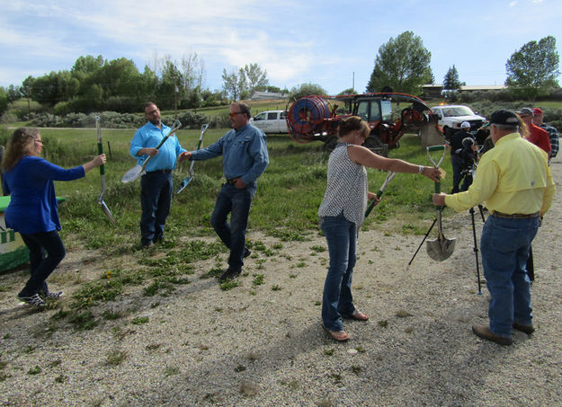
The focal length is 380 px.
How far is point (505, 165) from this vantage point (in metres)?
3.02

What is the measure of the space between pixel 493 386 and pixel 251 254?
11.8 ft

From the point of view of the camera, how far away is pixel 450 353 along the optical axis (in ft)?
10.5

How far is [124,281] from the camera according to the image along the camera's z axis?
4.67m

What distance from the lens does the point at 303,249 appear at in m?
5.96

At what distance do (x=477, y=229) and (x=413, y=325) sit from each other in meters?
3.77

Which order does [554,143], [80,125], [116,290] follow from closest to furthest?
[116,290]
[554,143]
[80,125]

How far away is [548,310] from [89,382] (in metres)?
4.28

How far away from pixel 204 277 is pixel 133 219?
9.71ft

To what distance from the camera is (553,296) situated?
13.6 ft

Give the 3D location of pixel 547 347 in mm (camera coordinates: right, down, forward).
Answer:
(2270, 1227, 3262)

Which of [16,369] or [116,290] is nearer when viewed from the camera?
[16,369]

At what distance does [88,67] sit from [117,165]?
72.4m

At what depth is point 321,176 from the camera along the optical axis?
10.9 m

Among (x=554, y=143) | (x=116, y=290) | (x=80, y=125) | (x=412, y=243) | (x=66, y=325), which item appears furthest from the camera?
(x=80, y=125)

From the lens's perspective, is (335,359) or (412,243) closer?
(335,359)

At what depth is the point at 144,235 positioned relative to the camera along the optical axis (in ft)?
19.2

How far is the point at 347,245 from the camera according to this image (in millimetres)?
3363

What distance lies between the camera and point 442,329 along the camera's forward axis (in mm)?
3574

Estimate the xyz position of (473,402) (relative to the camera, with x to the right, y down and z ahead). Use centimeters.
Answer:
(134, 138, 265)

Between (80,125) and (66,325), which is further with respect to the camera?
(80,125)

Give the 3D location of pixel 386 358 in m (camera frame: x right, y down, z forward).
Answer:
(0.87, 1.28, 3.15)

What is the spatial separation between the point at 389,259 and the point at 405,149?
13.3 meters
